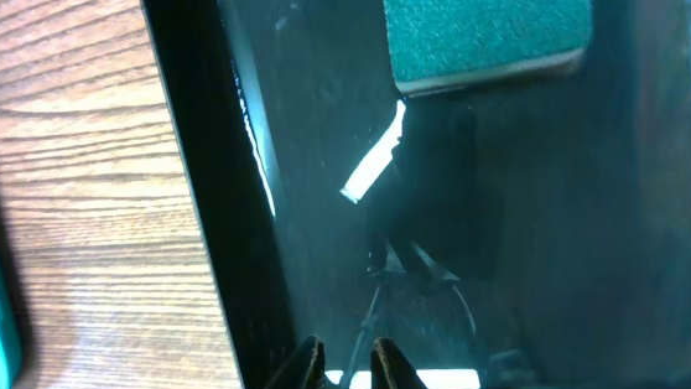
<question>If the left and right halves of the photo were swapped, would the green sponge end up in the right half?</question>
<answer>no</answer>
<question>If the goal is to get the green sponge nearer the photo's vertical midline, should I tap its left or right side?</question>
<answer>right</answer>
